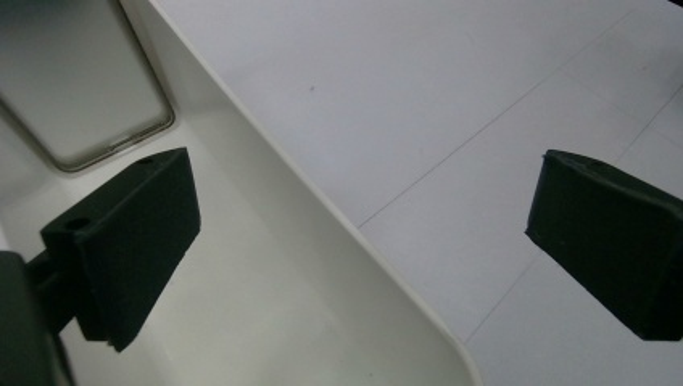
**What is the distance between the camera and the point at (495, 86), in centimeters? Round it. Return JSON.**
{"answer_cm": 32}

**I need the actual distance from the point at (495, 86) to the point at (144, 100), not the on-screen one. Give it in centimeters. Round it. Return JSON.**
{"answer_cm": 29}

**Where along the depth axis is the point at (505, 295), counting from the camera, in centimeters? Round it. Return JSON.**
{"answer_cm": 22}

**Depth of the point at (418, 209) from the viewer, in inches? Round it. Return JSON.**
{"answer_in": 10}

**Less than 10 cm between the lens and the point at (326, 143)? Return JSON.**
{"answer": false}

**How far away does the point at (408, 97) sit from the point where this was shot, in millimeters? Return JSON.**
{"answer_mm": 299}

